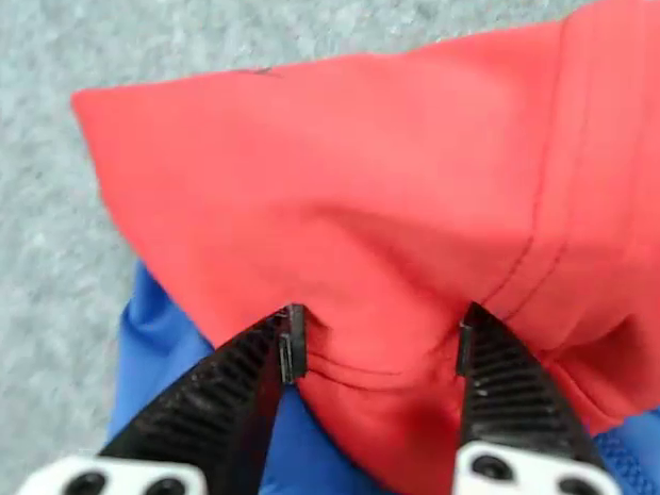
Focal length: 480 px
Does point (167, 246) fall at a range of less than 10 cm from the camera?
no
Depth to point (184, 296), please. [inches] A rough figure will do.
6 in
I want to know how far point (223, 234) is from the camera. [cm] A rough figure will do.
14 cm
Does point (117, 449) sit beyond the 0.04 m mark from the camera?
yes
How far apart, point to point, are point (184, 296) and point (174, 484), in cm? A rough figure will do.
9 cm
